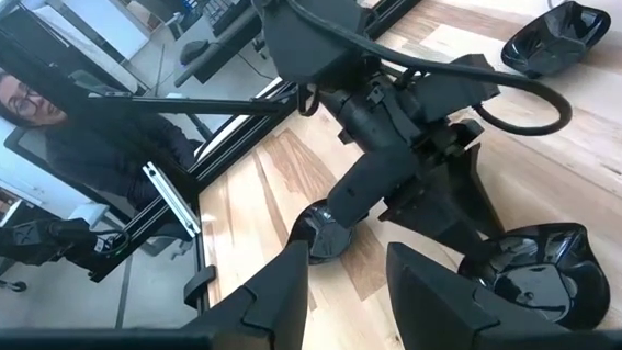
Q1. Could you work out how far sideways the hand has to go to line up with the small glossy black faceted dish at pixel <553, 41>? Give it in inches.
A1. Just about 8.9 inches to the right.

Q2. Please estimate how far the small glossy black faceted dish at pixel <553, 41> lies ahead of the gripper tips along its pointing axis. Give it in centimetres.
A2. 28.5 centimetres ahead.

